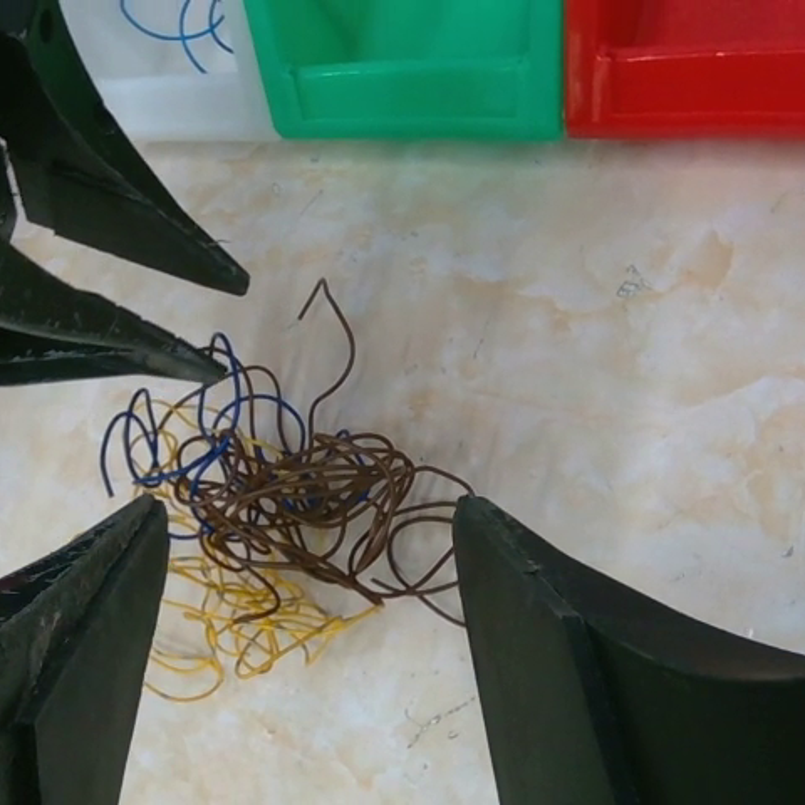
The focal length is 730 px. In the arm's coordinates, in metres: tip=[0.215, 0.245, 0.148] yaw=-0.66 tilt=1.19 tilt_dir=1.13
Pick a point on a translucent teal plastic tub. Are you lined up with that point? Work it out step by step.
Translucent teal plastic tub: pixel (383, 67)
Where the gripper would land, going straight down: (492, 550)
Offset right in the image ≈ -0.016 m
Offset up in the image ≈ 0.175 m
Image right, in the arm's axes = (cos(yaw), sin(yaw)) = (cos(-0.66), sin(-0.66)) = (0.790, -0.613)
Image up, in the arm's axes = (-sin(yaw), cos(yaw)) = (0.613, 0.790)
Move = offset right · image right + offset up · image up = -0.016 · (0.790, -0.613) + 0.175 · (0.613, 0.790) = (0.095, 0.148) m
Target = tip + move = (0.215, 0.245) + (0.095, 0.148) = (0.310, 0.393) m
Distance to move = √(0.095² + 0.148²) = 0.176 m
Lined up (within 0.02 m)? 0.176 ≥ 0.02, so no
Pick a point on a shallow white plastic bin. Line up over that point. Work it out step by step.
Shallow white plastic bin: pixel (186, 84)
Where the gripper would land, going straight down: (492, 550)
Offset right in the image ≈ -0.109 m
Offset up in the image ≈ 0.201 m
Image right, in the arm's axes = (cos(yaw), sin(yaw)) = (cos(-0.66), sin(-0.66)) = (0.790, -0.613)
Image up, in the arm's axes = (-sin(yaw), cos(yaw)) = (0.613, 0.790)
Move = offset right · image right + offset up · image up = -0.109 · (0.790, -0.613) + 0.201 · (0.613, 0.790) = (0.037, 0.226) m
Target = tip + move = (0.215, 0.245) + (0.037, 0.226) = (0.252, 0.471) m
Distance to move = √(0.037² + 0.226²) = 0.229 m
Already lined up (within 0.02 m)? 0.229 ≥ 0.02, so no
